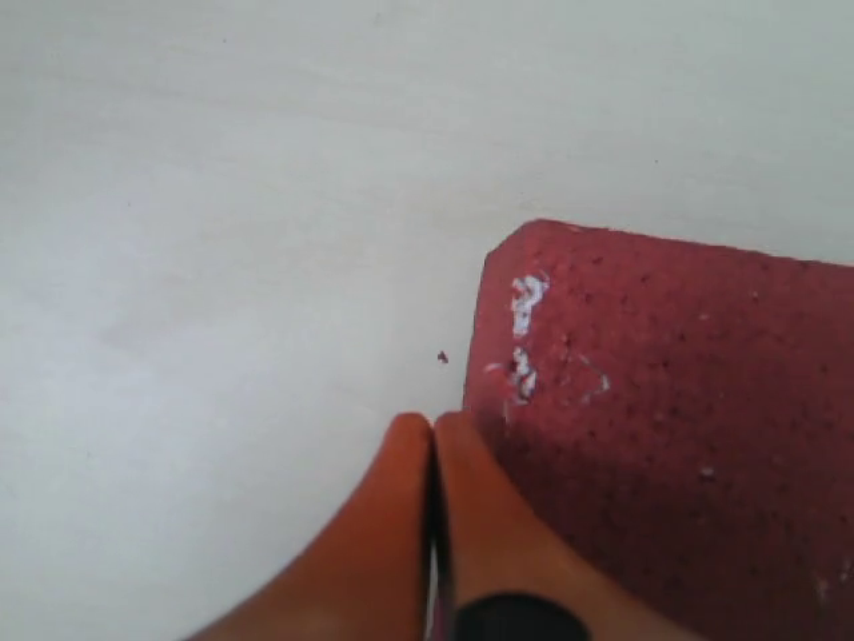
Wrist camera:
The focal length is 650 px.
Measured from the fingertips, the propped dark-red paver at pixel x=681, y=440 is 4.7 cm away.
